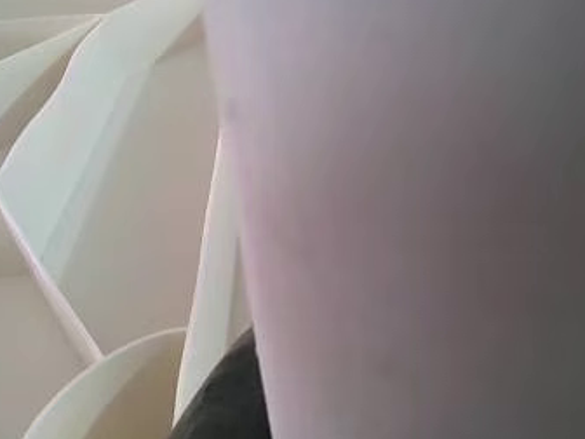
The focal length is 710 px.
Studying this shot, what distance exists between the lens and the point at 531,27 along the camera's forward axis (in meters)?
0.043

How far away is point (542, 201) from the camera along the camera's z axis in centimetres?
4.7

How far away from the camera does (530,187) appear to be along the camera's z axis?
0.047 meters

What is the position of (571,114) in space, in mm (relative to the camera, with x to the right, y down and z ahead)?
(18, -7, 45)

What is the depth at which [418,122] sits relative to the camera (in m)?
0.048

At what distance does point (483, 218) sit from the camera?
49mm

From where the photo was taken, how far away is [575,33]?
0.043m

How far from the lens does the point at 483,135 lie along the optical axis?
0.046 metres

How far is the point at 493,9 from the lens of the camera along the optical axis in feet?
0.142

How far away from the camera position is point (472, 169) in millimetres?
48
